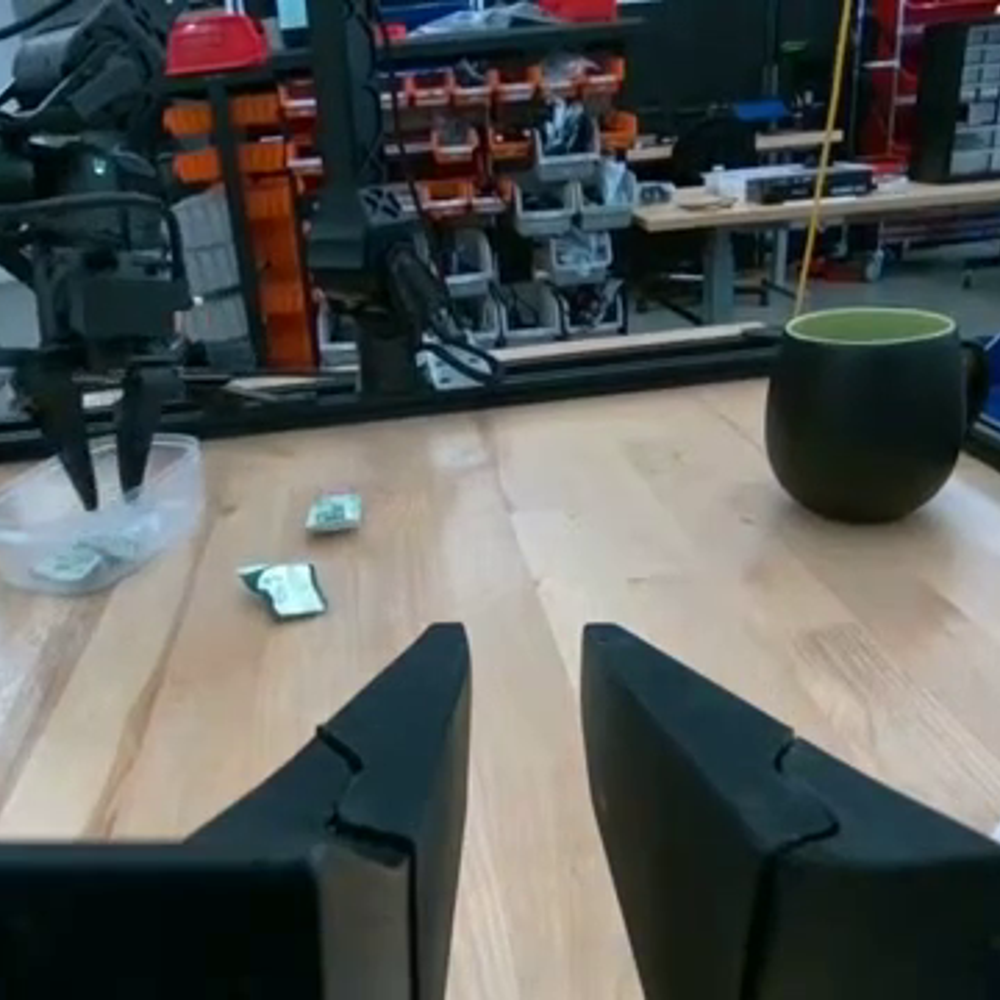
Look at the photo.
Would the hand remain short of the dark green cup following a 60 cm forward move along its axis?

No.

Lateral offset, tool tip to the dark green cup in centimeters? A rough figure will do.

22 cm right.

